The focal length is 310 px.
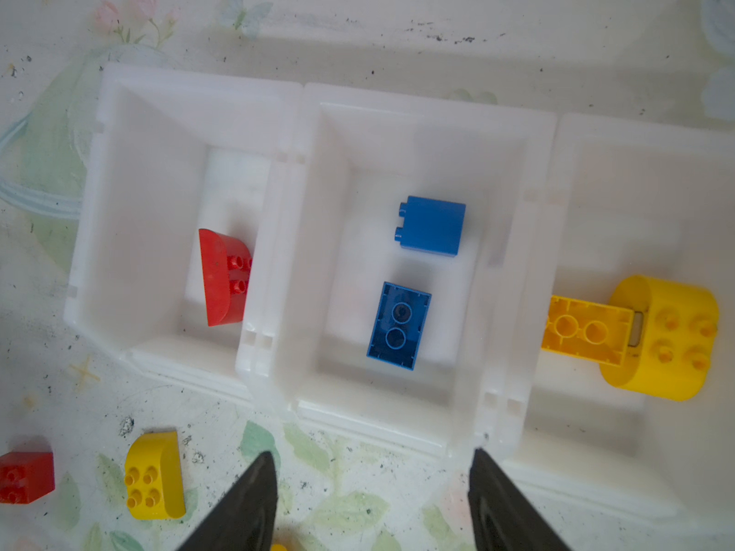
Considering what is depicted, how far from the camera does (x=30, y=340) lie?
28.1 centimetres

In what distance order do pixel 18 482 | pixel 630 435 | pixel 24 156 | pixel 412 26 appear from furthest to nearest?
pixel 24 156
pixel 18 482
pixel 412 26
pixel 630 435

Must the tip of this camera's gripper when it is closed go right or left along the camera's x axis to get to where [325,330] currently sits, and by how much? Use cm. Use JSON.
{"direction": "left", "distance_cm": 3.2}

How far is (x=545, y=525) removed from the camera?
6.2 cm

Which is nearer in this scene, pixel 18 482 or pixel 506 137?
pixel 506 137

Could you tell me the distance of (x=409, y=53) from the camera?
0.759 ft

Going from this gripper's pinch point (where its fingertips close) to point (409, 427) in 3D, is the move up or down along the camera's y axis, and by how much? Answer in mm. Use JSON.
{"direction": "down", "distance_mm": 29}

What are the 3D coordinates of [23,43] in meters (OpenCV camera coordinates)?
(-0.310, -0.196, 0.295)

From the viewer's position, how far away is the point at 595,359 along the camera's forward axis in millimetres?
175

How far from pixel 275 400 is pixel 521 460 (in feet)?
0.463

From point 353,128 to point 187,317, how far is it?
19.3 cm

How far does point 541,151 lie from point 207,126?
0.203 metres

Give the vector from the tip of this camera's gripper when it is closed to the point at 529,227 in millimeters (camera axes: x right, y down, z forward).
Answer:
(71, -75, 45)

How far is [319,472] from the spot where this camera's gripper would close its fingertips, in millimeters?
166

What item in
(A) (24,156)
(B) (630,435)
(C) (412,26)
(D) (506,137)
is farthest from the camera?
(A) (24,156)

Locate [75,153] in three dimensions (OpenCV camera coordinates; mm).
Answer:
(-256, -100, 280)

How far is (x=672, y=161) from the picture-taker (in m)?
0.134

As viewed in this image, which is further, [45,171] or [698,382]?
[45,171]

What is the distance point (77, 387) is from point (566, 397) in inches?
15.49

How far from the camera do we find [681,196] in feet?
0.521

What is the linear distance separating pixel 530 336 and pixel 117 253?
0.235 m

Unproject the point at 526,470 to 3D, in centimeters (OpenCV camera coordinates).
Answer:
(8.7, 10.1, 16.3)

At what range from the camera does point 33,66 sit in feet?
0.958

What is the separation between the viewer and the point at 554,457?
17.4 cm

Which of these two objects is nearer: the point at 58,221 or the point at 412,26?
the point at 412,26

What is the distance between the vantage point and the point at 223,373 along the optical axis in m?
0.199

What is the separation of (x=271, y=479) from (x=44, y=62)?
405mm
